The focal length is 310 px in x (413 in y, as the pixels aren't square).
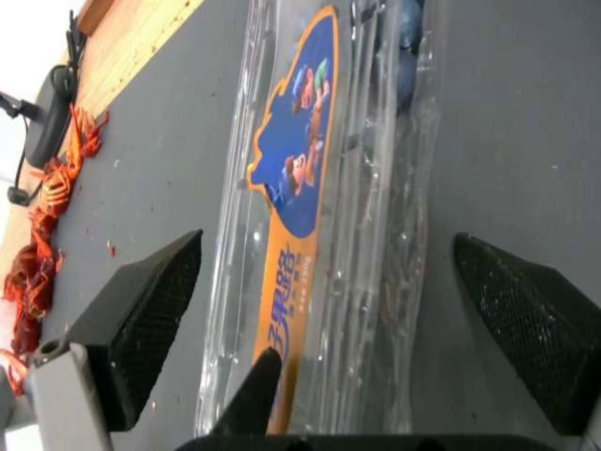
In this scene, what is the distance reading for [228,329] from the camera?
0.188m

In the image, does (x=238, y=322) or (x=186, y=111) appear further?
(x=186, y=111)

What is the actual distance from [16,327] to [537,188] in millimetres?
527

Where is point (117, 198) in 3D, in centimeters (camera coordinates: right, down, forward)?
(-20.0, -2.5, 32.7)

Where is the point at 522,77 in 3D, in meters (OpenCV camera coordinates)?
(0.086, -0.045, 0.118)

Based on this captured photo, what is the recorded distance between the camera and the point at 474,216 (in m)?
0.119

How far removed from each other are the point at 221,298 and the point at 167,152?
138 millimetres

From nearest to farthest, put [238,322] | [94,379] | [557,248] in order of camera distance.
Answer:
1. [94,379]
2. [557,248]
3. [238,322]

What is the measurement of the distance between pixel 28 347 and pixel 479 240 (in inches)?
19.36

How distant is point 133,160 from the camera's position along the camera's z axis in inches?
12.63

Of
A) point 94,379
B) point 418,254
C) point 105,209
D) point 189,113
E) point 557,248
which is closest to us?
point 94,379

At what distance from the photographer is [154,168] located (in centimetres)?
28.8

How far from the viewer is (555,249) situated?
0.103 m

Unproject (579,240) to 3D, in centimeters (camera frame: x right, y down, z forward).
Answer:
(9.1, 0.2, 10.0)

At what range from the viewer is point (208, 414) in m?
0.185

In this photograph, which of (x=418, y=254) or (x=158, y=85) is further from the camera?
(x=158, y=85)

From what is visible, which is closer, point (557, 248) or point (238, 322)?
point (557, 248)

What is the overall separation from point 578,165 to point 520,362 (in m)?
0.058

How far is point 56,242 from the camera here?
42.3cm

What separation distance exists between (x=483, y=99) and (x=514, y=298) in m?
0.068

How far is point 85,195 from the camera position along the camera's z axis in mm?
389

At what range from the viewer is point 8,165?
35.40 inches

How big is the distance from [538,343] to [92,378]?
108 mm
